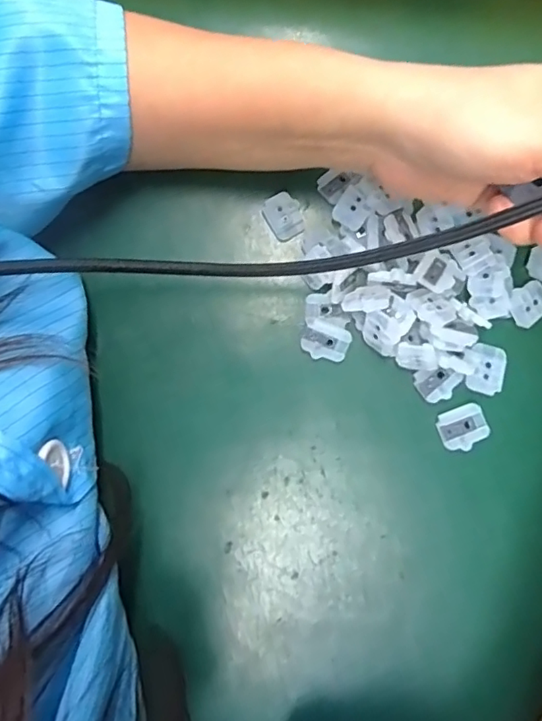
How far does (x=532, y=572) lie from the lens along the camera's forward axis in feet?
0.862

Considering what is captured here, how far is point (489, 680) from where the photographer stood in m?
0.258

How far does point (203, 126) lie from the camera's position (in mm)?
202

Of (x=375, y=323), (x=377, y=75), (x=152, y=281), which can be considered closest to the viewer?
(x=377, y=75)

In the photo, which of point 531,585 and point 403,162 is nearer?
point 403,162

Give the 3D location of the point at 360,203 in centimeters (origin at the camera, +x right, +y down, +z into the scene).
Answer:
(4.3, -7.8, 24.5)

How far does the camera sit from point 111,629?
0.715ft

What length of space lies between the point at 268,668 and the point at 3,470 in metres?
0.141

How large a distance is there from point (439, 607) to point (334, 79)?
22.6 cm

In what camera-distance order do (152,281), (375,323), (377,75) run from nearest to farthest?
(377,75) → (375,323) → (152,281)

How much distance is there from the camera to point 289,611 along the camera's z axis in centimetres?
26.6

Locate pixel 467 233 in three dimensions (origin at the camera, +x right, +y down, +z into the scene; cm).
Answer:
(6.7, -4.6, 17.6)

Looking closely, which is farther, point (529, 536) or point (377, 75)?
point (529, 536)

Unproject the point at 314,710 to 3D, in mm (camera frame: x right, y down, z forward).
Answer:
(19, 133, 269)

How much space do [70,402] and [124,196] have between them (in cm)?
9.8

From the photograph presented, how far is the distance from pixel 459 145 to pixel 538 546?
183mm

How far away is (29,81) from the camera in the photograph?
19.1 centimetres

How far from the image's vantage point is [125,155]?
219mm

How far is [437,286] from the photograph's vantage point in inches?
9.32

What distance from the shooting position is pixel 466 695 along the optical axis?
259 mm

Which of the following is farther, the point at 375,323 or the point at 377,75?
the point at 375,323

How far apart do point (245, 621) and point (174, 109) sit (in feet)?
0.710

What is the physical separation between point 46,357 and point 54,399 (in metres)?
0.017
